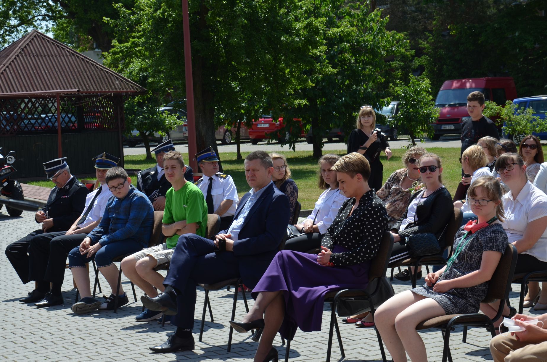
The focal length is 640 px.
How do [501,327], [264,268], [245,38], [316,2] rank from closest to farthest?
[501,327], [264,268], [245,38], [316,2]

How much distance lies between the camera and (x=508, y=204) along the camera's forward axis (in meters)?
5.68

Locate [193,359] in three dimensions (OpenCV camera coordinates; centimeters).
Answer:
(-66, 148, 529)

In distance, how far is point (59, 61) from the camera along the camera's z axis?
71.8ft

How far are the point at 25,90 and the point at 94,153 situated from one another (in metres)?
3.33

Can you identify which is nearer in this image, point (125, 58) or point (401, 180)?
point (401, 180)

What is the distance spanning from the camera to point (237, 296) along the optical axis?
6977 millimetres

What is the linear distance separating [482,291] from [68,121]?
20122 mm

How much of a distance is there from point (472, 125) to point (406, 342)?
216 inches

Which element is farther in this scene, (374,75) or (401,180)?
(374,75)

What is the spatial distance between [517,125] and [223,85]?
10310 mm

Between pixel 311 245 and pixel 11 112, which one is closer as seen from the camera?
pixel 311 245

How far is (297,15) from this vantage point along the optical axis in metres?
20.7

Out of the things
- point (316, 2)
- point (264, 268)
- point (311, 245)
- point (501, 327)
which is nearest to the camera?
point (501, 327)

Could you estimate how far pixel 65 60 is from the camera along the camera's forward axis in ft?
72.3

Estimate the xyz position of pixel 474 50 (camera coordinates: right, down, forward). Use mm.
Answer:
(12086, -7876, 38438)

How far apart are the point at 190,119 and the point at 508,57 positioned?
2805 cm

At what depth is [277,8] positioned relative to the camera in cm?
1986

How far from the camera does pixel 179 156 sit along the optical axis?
21.9ft

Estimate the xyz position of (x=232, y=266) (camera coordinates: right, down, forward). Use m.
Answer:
(-0.37, 0.78, 5.76)

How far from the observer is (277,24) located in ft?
64.7

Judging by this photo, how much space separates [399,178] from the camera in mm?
7492

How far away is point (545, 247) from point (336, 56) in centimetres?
1890
